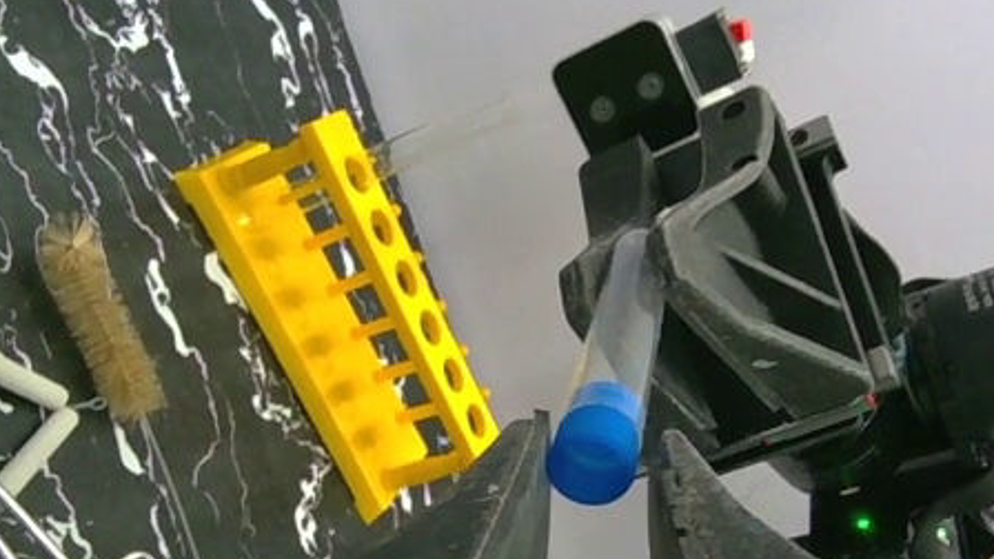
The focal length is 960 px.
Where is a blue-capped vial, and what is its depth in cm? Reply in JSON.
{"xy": [602, 422], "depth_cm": 13.5}
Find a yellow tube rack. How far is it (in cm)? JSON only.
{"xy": [242, 191], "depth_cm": 54.5}
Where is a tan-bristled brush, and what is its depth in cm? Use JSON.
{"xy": [74, 262], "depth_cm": 41.8}
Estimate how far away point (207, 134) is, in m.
0.56
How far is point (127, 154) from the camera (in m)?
0.50
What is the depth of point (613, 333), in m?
0.17
